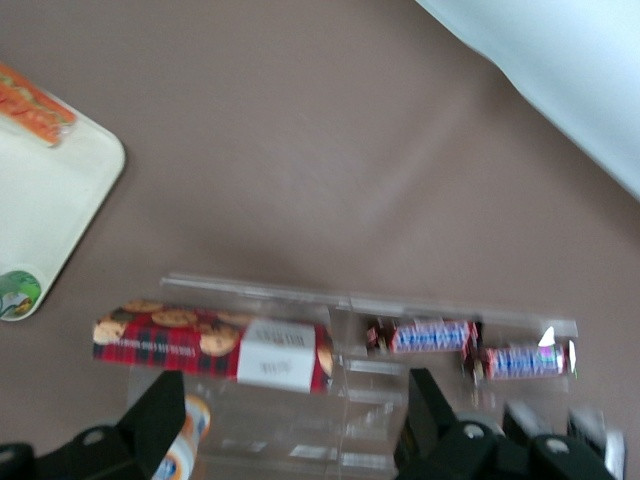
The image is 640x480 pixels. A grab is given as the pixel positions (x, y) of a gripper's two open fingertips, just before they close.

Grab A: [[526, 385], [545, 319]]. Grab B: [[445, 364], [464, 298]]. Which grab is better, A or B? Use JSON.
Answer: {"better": "B", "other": "off_balance"}

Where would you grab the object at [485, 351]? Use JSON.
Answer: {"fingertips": [[459, 377], [467, 309]]}

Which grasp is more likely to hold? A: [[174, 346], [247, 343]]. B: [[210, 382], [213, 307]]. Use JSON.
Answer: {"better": "B", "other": "too_narrow"}

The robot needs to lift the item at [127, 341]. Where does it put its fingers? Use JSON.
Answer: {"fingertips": [[219, 386], [225, 307]]}

